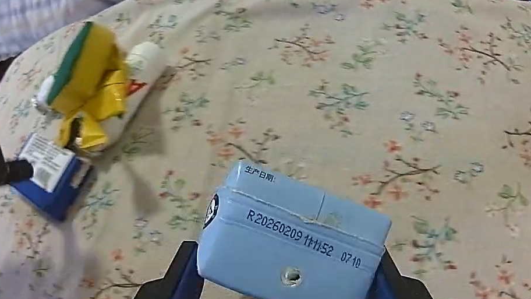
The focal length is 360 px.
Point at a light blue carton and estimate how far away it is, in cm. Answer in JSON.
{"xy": [285, 242], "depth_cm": 9.9}
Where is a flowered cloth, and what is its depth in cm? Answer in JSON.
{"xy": [470, 119], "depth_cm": 24.3}
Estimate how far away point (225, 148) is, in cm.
26.8
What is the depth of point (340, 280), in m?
0.098
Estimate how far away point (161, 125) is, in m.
0.291
